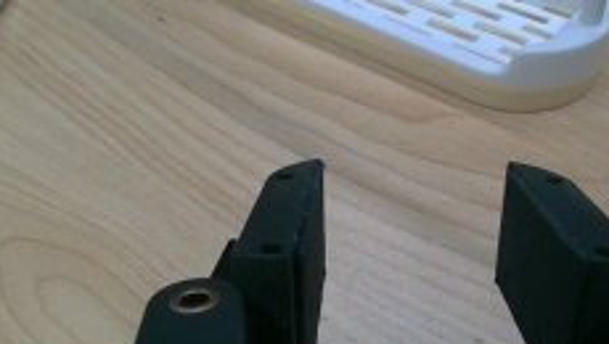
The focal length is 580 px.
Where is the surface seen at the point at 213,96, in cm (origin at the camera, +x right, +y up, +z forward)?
(-3.3, 2.8, 22.2)

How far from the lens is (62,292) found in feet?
0.547

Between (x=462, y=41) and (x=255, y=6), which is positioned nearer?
(x=462, y=41)

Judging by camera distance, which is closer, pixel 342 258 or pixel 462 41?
pixel 342 258

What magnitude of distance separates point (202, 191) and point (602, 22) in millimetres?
145

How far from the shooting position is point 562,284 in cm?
7.4

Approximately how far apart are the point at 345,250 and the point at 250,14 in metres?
0.136

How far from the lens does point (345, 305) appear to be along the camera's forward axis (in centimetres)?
15.3

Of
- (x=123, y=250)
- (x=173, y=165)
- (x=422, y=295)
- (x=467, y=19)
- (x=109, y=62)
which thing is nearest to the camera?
(x=422, y=295)

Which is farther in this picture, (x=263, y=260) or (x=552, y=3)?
(x=552, y=3)

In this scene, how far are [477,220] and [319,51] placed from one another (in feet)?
0.339

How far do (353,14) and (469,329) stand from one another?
0.133 meters

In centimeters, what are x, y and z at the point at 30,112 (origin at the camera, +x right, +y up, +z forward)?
(-10.1, 2.2, 22.5)

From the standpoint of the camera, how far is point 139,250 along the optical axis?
0.573ft

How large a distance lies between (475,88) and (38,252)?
150 mm

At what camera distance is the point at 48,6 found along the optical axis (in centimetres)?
28.0

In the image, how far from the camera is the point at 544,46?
0.599 feet

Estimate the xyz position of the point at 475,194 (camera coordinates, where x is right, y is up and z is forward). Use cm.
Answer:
(5.3, -0.7, 17.5)

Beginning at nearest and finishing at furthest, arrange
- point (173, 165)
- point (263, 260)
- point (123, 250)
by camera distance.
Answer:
1. point (263, 260)
2. point (123, 250)
3. point (173, 165)

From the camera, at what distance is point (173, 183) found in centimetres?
19.2

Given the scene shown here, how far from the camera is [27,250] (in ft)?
0.587

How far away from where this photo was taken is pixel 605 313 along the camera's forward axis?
0.227 feet
